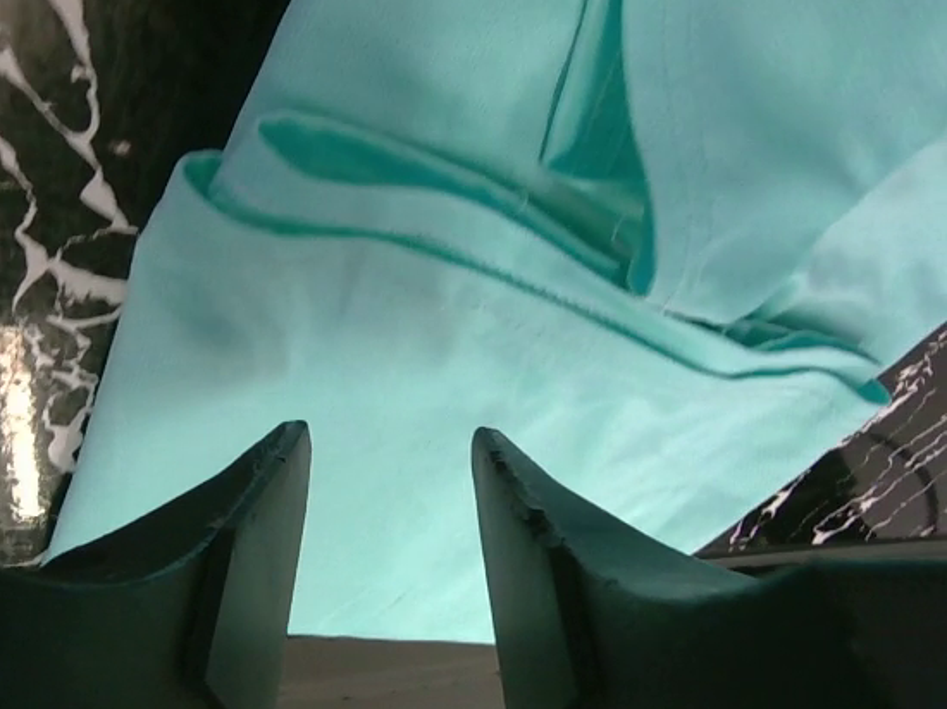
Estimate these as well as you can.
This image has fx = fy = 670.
side offset from the jaws to the turquoise cloth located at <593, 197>: 4.3 cm right
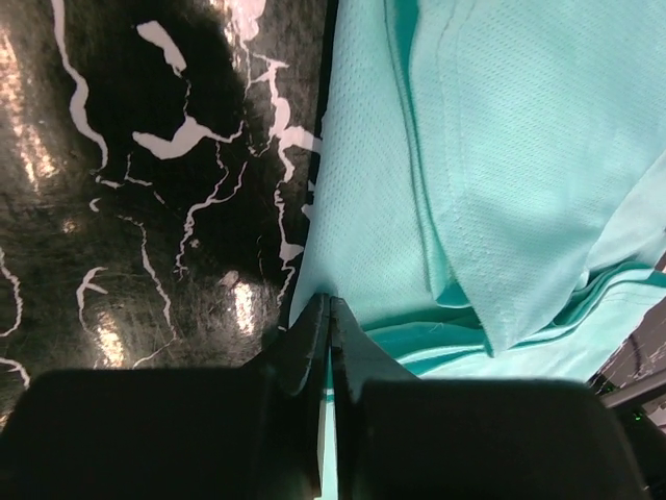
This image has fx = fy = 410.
side offset from the jaws to the turquoise cloth located at <489, 214>: 5.8 cm right
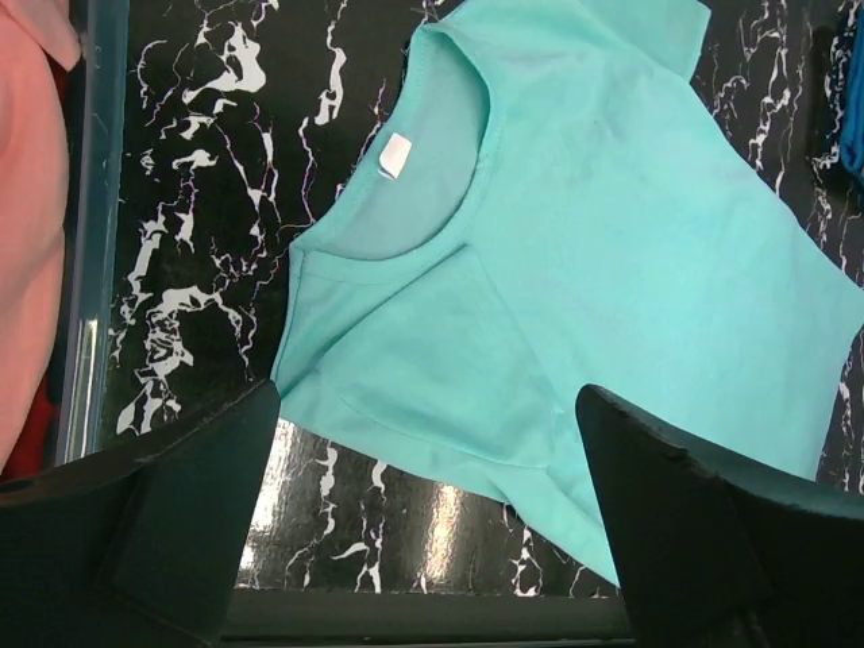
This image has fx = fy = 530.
side offset from the jaws to the small white tag: 2.5 cm left
